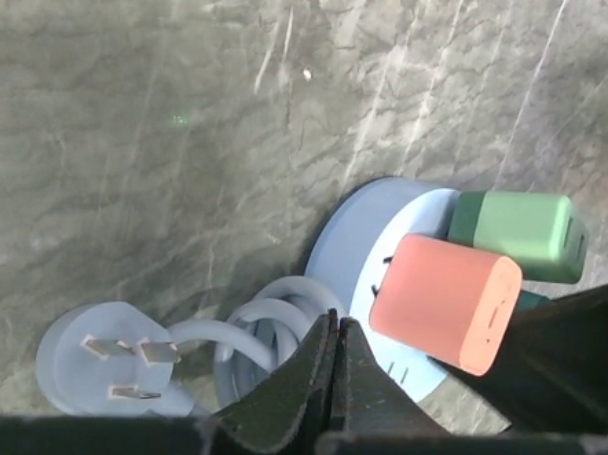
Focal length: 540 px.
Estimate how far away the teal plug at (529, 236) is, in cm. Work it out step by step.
Actual size ≈ 5.4 cm
Edge pixels: (450, 228), (586, 242)
Size in the image = √((586 - 450)² + (242 - 228)²) = 137 px
Depth = focal length · actual size / size in the image = 540 · 5.4 / 137 = 21.3 cm
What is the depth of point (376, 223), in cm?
20.4
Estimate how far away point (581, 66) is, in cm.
31.7
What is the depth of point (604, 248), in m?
0.424
